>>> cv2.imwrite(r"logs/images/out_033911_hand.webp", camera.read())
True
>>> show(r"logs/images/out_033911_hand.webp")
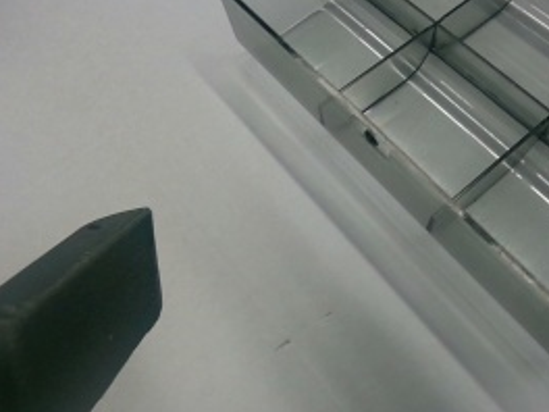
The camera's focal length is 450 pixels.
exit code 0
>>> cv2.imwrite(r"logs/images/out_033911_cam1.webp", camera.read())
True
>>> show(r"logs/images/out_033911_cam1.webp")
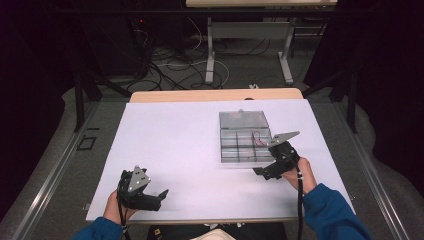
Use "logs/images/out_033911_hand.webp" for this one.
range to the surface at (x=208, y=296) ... 0.17 m
